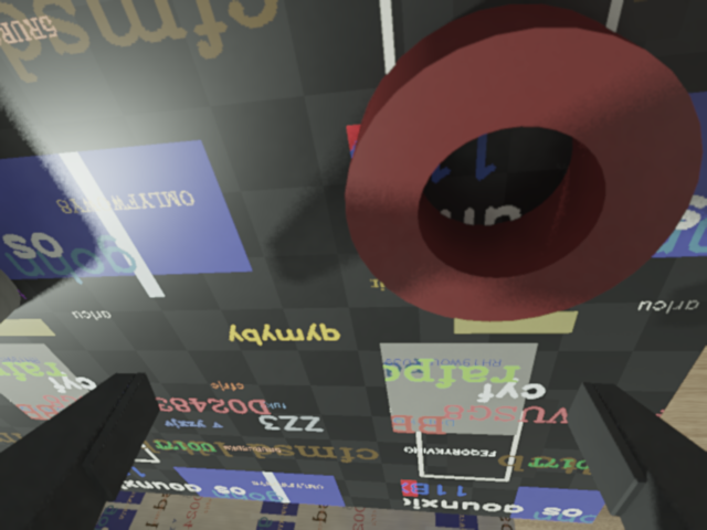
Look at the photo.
Q: Estimate the camera's range to point (351, 361).
A: 14.0 centimetres
Q: Estimate the distance from the camera to point (402, 369).
A: 14.0 centimetres
Q: please estimate depth for point (689, 80)
A: 7.4 centimetres
